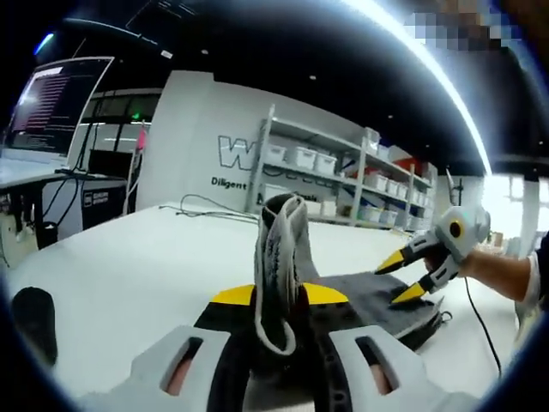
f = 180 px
the surface at x=223, y=178–the surface at x=228, y=215 distance: 1.833 metres
Distance (the white table at x=129, y=275, the grey towel at x=377, y=300): 0.358 metres
the surface at x=282, y=250 distance from viewpoint: 0.096 metres
depth reading for the surface at x=383, y=66: 1.640 metres
est. distance the surface at x=383, y=66 to the surface at x=282, y=250: 2.867 metres
